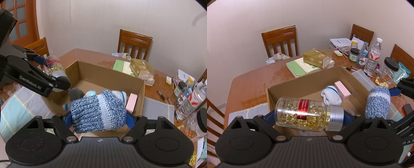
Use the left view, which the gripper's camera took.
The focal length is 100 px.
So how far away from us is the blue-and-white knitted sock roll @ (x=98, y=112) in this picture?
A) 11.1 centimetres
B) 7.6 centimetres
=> A
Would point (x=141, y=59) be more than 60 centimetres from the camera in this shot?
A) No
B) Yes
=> B
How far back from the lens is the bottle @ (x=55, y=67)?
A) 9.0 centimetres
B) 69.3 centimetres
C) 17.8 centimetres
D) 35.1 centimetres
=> C
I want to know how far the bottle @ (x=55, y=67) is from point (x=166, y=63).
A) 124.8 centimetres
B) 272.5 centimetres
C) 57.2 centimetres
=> A
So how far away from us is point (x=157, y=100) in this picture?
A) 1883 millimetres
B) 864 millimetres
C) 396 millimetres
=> C
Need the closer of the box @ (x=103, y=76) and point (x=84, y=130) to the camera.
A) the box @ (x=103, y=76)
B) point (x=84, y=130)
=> B
